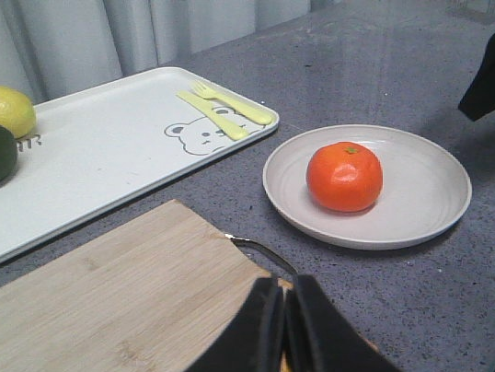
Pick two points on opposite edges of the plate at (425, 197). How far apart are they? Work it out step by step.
Real size: about 19.3 cm
Opposite edges: (264, 186), (471, 186)
Size in pixels = 471 - 264 = 207 px
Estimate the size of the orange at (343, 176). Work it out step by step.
Real size: about 7.0 cm
Opposite edges: (306, 176), (382, 176)
Size in pixels = 382 - 306 = 76 px
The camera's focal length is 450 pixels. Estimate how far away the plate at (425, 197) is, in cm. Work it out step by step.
Distance from the camera = focal length * real size / size in pixels = 450 * 19.3 / 207 = 42.0 cm
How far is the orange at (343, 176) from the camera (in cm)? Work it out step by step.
Distance from the camera = focal length * real size / size in pixels = 450 * 7.0 / 76 = 41.4 cm
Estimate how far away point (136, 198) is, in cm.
46.1
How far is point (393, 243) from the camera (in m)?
0.377
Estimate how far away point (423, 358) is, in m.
0.311
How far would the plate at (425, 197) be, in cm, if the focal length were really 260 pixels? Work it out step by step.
Distance from the camera = focal length * real size / size in pixels = 260 * 19.3 / 207 = 24.2 cm
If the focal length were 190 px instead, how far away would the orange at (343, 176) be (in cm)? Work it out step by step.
Distance from the camera = focal length * real size / size in pixels = 190 * 7.0 / 76 = 17.5 cm
